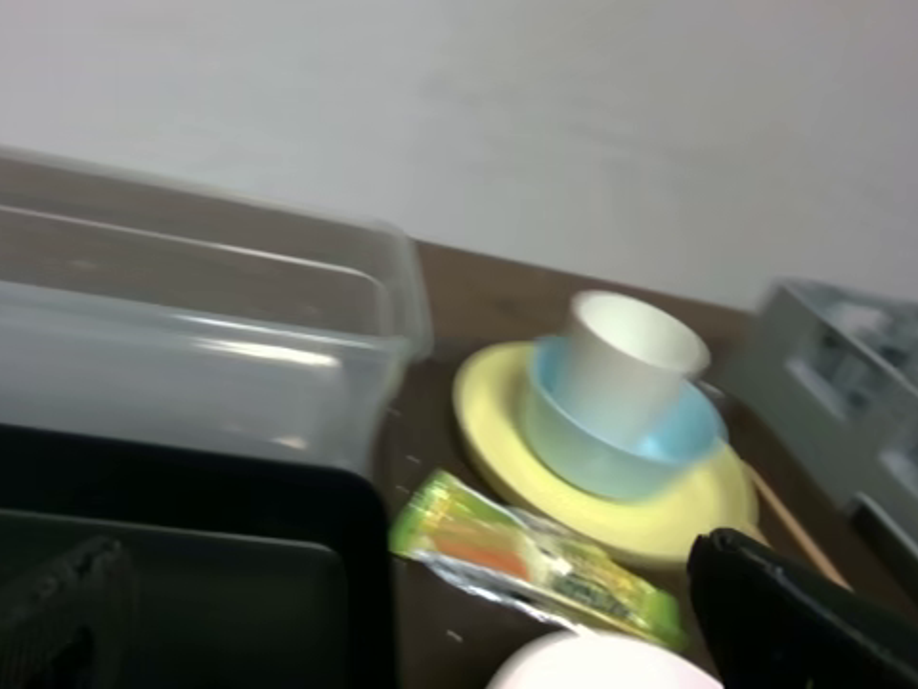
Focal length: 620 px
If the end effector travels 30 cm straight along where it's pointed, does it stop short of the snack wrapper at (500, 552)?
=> nope
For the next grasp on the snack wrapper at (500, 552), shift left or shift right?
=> right
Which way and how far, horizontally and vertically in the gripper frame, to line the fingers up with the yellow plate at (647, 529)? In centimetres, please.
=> right: 13.3 cm, then down: 17.0 cm
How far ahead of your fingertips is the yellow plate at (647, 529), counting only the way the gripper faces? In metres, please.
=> 0.193 m
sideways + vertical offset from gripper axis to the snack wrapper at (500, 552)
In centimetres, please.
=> right: 4.5 cm, then down: 15.1 cm
